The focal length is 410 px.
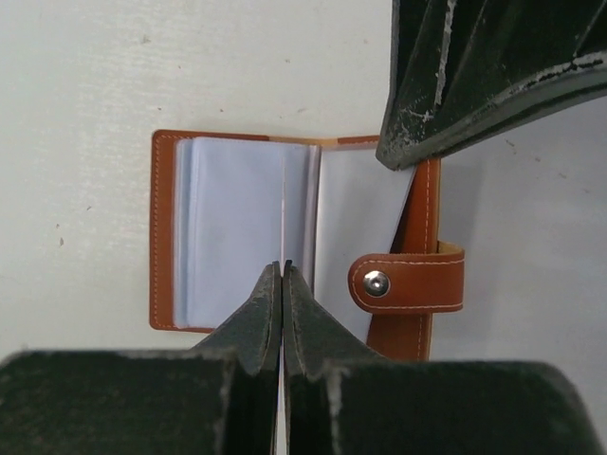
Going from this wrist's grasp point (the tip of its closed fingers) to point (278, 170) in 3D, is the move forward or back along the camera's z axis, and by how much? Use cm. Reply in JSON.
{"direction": "forward", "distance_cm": 4.2}

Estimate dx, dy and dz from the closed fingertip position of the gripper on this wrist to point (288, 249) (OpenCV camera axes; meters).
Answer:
(0.001, -0.006, 0.043)

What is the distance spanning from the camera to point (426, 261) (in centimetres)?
14.5

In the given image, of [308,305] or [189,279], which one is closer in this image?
[308,305]

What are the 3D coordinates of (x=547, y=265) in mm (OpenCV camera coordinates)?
(127, 20, 217)

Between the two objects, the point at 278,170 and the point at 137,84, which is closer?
the point at 278,170

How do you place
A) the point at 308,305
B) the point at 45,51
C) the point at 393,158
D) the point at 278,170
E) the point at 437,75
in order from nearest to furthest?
the point at 308,305 < the point at 437,75 < the point at 393,158 < the point at 278,170 < the point at 45,51

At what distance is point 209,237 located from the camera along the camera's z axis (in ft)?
0.642

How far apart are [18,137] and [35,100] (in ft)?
0.075

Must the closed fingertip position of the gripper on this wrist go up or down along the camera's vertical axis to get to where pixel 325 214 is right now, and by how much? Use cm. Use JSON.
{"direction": "up", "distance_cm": 2.3}

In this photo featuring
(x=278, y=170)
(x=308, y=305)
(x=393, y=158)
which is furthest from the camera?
(x=278, y=170)

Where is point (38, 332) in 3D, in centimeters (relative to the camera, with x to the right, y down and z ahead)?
(-15.1, 6.0, 22.4)

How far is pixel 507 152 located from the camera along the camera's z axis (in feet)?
0.698

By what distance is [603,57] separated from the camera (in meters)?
0.088

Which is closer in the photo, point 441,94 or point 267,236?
point 441,94

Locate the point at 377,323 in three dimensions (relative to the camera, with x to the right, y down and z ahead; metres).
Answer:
(0.029, 0.038, 0.164)

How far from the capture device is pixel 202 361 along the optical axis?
1.29 inches

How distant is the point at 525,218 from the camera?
215 millimetres

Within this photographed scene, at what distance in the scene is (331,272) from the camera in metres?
0.187

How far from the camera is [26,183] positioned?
21.7 centimetres

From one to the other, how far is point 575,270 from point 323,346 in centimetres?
19.5

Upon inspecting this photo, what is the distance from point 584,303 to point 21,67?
32.5cm

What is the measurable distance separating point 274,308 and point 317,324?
0.014 m

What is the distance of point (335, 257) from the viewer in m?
0.185

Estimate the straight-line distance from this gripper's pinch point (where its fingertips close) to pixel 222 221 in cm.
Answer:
5.8

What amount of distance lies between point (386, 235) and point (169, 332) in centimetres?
13.3

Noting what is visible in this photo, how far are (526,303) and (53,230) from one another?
0.258 meters
